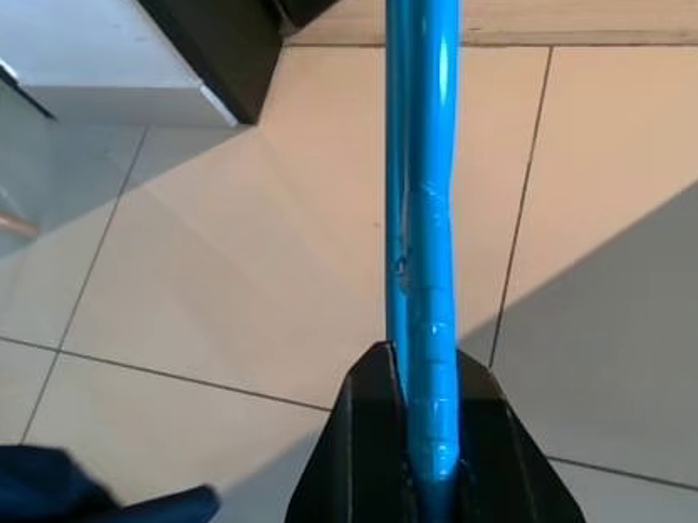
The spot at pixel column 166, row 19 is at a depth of 93.5 cm.
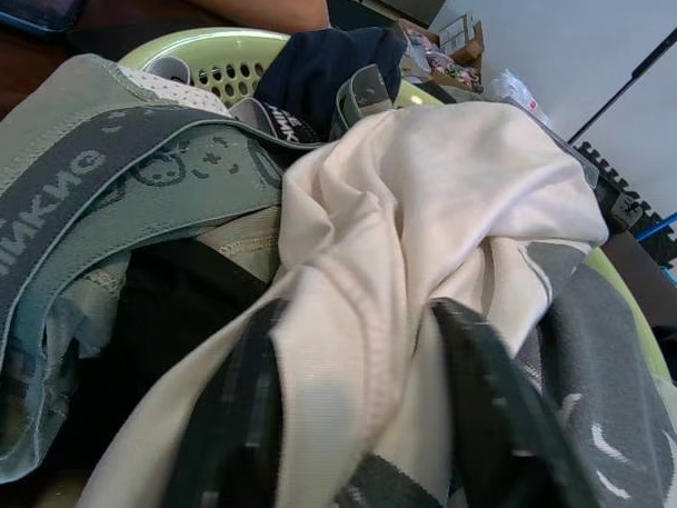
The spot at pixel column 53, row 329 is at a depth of 11.8 cm.
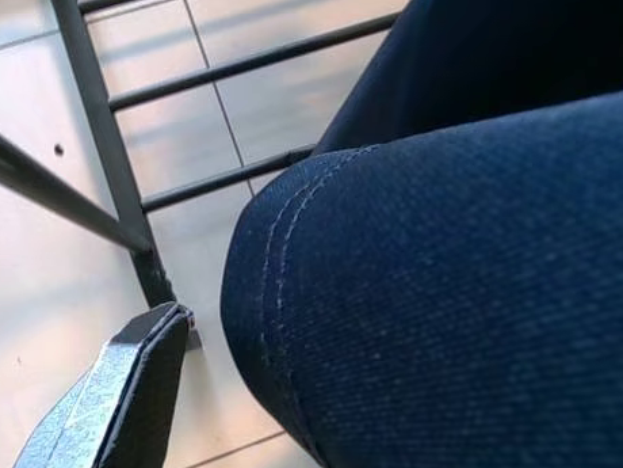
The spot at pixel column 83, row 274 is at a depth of 64.1 cm.
